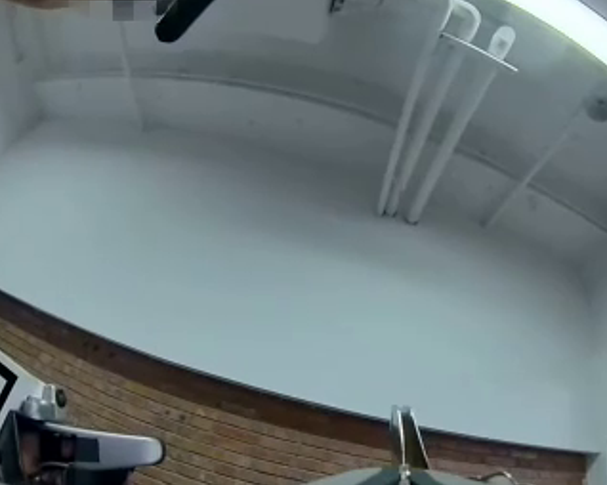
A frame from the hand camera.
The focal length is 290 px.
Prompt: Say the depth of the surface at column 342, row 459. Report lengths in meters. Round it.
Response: 1.14 meters.

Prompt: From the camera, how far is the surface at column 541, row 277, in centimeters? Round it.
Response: The surface at column 541, row 277 sits about 176 centimeters away.

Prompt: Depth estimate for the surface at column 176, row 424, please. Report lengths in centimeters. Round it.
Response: Depth: 128 centimeters.

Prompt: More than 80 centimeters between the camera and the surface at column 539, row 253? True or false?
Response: true

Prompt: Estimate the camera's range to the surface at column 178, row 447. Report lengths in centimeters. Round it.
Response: 120 centimeters from the camera.

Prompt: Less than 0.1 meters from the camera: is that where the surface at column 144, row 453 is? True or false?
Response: false

